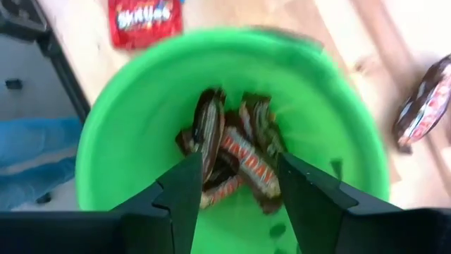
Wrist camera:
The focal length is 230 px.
Question: Should the camera pan right to bring the dark brown candy bar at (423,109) to the centre of the shot?
Answer: Yes

Question: Suppose a light puff of air blows the red candy at (144,20) slightly toward the camera's left. Do the red candy at (144,20) and the dark brown candy bar end up closer together or further apart?
Answer: Further apart

Question: Were the red candy at (144,20) exchanged with an item placed at the very middle of the picture, in which direction, left or right, would the red candy at (144,20) be carried?
Answer: Right

